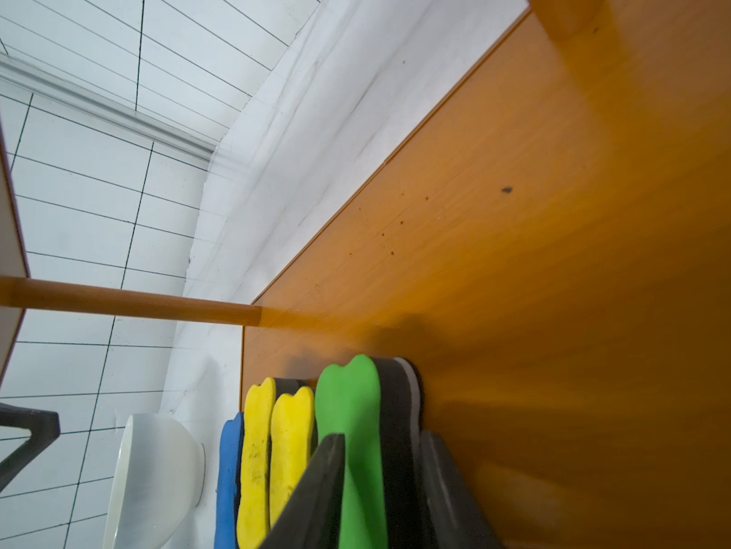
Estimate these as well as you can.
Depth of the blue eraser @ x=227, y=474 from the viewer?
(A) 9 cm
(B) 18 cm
B
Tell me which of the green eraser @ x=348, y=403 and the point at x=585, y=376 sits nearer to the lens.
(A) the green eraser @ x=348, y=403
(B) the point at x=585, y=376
B
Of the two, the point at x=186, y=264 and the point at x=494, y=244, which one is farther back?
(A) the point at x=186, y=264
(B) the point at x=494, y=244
A
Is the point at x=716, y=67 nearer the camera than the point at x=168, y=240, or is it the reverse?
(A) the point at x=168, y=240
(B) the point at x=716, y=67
B
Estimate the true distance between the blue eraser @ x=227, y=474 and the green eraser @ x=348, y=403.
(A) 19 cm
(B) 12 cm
B
